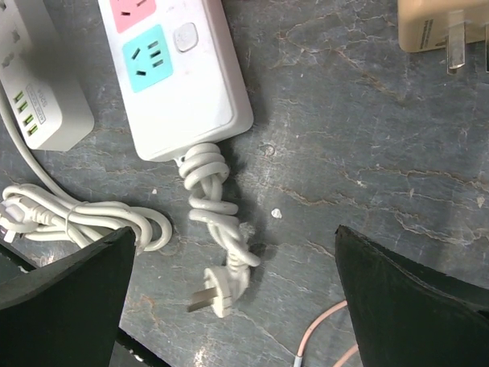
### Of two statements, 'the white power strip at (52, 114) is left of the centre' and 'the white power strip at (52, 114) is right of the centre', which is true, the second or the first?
the first

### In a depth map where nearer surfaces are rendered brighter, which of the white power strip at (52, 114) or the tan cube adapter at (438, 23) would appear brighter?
the tan cube adapter

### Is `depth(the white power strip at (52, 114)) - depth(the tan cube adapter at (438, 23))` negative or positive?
positive

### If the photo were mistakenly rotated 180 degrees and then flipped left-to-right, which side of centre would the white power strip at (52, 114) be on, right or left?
left

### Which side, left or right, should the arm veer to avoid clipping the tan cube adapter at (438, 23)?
left

